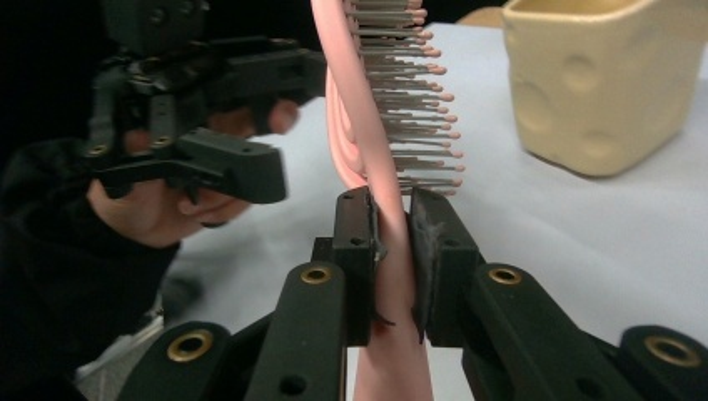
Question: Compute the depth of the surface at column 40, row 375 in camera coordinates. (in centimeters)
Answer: Approximately 24.4 centimeters.

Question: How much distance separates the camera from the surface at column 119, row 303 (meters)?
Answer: Approximately 0.254 meters.

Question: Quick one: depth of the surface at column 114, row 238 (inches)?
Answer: Approximately 9.3 inches.

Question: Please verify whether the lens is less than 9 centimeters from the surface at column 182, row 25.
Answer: No.

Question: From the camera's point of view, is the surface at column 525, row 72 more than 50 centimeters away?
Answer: No.

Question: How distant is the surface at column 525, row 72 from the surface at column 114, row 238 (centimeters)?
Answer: Approximately 28.7 centimeters.

